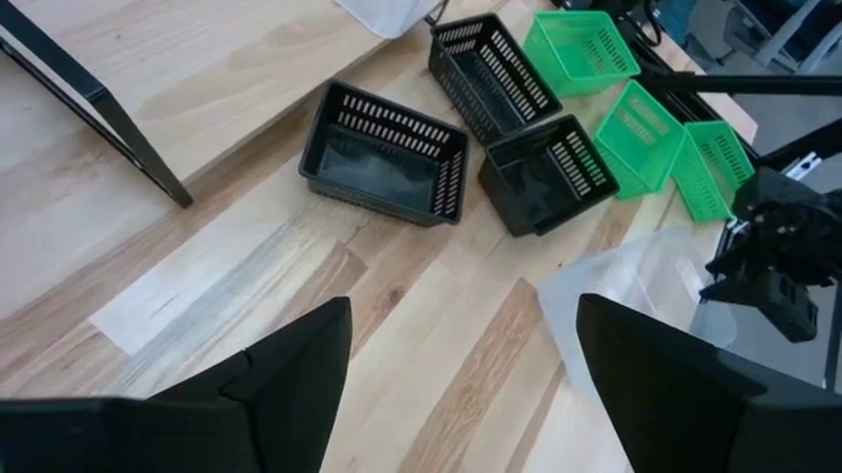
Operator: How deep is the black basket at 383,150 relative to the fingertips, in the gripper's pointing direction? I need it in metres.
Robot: 0.383 meters
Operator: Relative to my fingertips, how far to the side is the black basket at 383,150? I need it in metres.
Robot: 0.058 meters to the left
